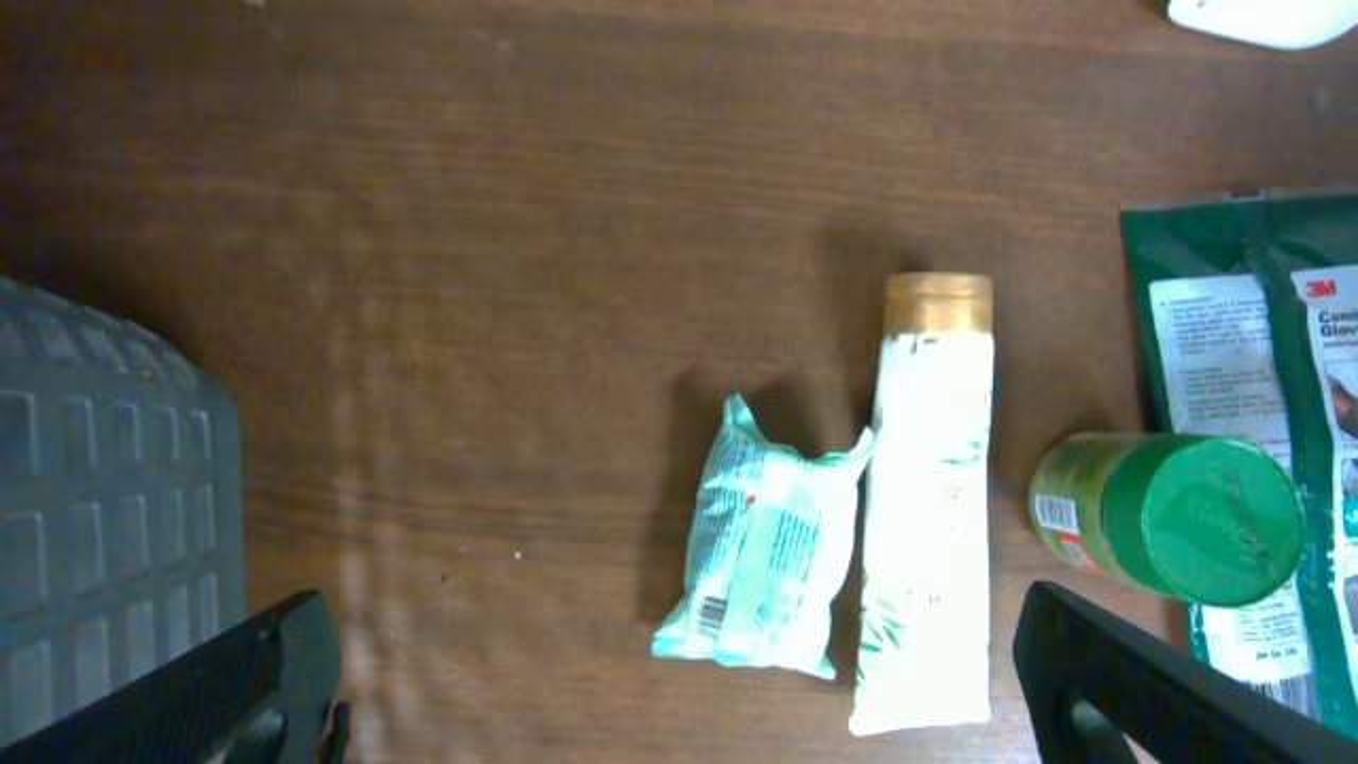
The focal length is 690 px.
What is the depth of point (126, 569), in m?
0.23
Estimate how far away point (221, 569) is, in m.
0.30
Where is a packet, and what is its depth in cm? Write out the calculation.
Position in the image: (771, 537)
Endpoints: (742, 664), (778, 444)
Size in the image = sqrt((778 - 742)**2 + (664 - 444)**2) = 223 px
Real size ~ 10.1 cm
Distance from the camera = focal length * real size / size in the image = 690 * 10.1 / 223 = 31.3 cm
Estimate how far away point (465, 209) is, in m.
0.35
